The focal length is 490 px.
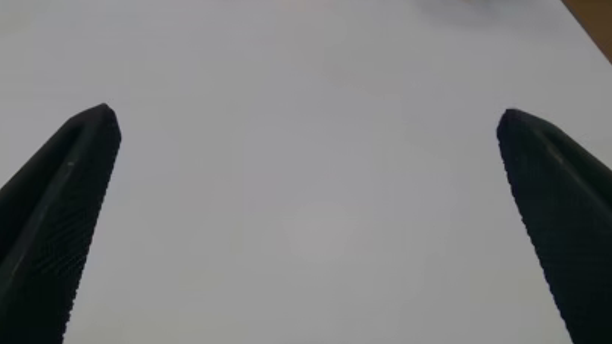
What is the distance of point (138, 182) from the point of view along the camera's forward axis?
0.925 ft

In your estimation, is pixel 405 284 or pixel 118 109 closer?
pixel 405 284

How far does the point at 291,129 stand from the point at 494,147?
14.2cm

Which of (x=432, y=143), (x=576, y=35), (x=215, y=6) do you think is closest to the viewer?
(x=432, y=143)

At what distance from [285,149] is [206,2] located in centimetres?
19.6

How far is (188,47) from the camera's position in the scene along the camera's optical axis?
38.1 centimetres

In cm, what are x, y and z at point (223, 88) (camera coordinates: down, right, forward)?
(-6.1, -6.0, 35.1)

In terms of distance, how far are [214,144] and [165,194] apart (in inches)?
1.98

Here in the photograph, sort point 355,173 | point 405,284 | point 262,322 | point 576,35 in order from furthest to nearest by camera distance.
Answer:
point 576,35, point 355,173, point 405,284, point 262,322

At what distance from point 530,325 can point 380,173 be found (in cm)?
11.5

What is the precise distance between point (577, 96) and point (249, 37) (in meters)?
0.271

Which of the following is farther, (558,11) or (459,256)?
(558,11)

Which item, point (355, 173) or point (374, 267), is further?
point (355, 173)

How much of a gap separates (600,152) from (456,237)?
152 mm

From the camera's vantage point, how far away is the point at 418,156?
13.07 inches

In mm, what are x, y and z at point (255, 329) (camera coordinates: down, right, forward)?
(73, -24, 233)

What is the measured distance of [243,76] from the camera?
36.5cm

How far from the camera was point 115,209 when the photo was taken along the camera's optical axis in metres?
0.266

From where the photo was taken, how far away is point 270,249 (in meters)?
0.265

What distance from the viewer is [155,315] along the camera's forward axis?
230 millimetres

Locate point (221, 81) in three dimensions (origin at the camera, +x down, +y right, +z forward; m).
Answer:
(-0.067, -0.063, 0.358)

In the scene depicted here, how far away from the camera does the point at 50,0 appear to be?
40.1 centimetres

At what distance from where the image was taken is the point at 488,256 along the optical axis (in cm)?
28.3
